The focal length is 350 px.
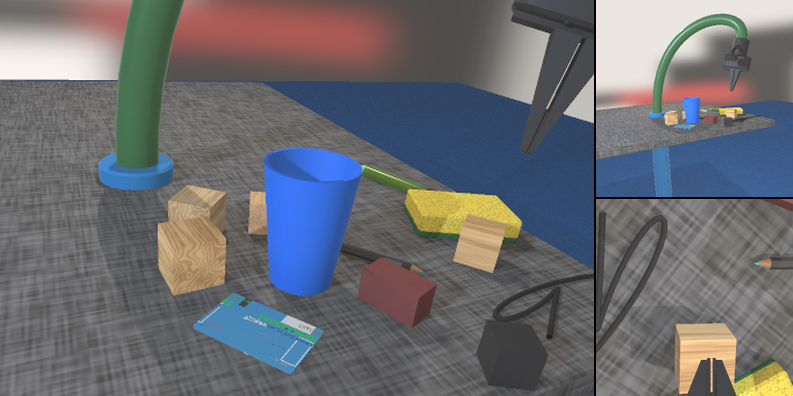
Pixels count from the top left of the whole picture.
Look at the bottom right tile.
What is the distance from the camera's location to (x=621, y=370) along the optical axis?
0.895 ft

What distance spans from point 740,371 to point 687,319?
0.064 m

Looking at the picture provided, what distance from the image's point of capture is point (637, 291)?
0.257 meters

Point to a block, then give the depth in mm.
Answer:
[702, 347], 237 mm

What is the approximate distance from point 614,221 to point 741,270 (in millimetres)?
100

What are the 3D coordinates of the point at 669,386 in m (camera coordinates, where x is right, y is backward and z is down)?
(-0.020, -0.281, 0.071)

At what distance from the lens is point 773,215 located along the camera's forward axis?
26.3cm

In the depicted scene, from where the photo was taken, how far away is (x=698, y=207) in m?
0.255

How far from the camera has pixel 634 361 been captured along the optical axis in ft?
0.895

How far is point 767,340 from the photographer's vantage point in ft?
0.935

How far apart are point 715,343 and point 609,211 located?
0.117m

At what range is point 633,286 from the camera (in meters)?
0.260

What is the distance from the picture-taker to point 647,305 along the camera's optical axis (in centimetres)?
26.5

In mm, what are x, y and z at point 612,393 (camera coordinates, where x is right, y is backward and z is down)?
(-64, -276, 75)
